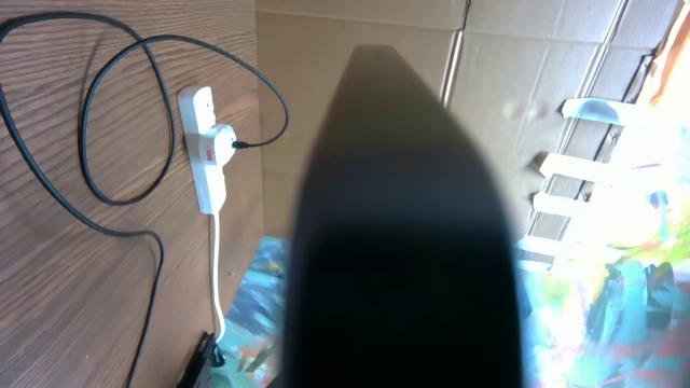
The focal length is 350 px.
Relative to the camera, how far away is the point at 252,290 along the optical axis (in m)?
1.18

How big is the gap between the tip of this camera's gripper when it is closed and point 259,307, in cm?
121.8

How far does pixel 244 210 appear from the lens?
0.81 metres

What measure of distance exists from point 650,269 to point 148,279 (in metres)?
1.28

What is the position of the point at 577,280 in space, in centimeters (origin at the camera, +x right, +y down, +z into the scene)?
(70.1, 26.1, 105.3)

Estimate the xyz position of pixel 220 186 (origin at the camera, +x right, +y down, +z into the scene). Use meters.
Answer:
(-0.208, -0.013, 0.580)

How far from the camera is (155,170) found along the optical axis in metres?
0.44

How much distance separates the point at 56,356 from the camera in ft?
1.03

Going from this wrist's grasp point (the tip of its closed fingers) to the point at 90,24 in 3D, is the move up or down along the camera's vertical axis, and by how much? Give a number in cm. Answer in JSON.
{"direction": "up", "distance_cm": 18.6}

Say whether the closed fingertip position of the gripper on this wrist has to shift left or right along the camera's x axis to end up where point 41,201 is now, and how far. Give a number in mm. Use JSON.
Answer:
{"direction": "left", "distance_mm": 245}

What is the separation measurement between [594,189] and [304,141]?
2.474 ft

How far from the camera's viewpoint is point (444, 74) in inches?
30.81

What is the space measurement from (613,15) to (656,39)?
106 millimetres

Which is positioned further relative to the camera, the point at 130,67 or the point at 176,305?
the point at 176,305

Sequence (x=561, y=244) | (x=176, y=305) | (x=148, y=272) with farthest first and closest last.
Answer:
1. (x=561, y=244)
2. (x=176, y=305)
3. (x=148, y=272)

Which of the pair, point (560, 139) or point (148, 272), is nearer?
point (148, 272)

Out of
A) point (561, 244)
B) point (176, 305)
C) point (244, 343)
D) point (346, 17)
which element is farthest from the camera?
point (244, 343)

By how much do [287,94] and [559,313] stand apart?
1.08 meters

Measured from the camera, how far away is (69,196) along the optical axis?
12.11 inches

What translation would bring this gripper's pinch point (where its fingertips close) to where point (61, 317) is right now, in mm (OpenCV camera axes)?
(-256, 77, 219)

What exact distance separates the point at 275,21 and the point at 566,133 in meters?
0.72

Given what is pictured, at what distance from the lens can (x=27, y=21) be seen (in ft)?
0.83

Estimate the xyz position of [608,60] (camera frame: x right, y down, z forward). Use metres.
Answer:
(0.560, -0.286, 0.740)

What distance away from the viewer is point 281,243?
1067mm

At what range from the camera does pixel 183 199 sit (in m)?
0.52

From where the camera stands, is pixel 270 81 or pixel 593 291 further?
pixel 593 291

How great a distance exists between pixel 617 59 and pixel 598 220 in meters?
0.42
